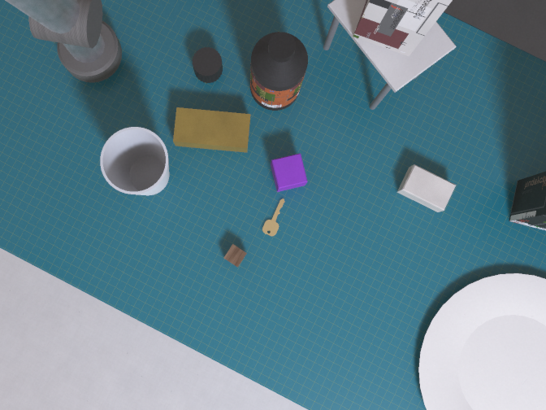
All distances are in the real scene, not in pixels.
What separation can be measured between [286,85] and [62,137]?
31.2cm

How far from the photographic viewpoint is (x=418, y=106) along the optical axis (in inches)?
33.16

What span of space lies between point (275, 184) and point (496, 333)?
0.34 metres

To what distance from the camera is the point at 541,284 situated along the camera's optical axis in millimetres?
812

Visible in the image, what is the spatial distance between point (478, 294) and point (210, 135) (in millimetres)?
396

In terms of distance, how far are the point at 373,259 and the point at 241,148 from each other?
8.77 inches

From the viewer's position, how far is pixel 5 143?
0.81m

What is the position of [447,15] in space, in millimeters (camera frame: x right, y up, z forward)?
(235, 256, 857)

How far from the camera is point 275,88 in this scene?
0.73 meters

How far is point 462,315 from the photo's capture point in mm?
805

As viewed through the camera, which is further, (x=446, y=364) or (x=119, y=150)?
(x=446, y=364)

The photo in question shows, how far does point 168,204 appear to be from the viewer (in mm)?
813

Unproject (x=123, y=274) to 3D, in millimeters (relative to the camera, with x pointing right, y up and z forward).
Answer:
(-194, -90, 800)

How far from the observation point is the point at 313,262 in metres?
0.81

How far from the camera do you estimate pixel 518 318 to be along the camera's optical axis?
815mm
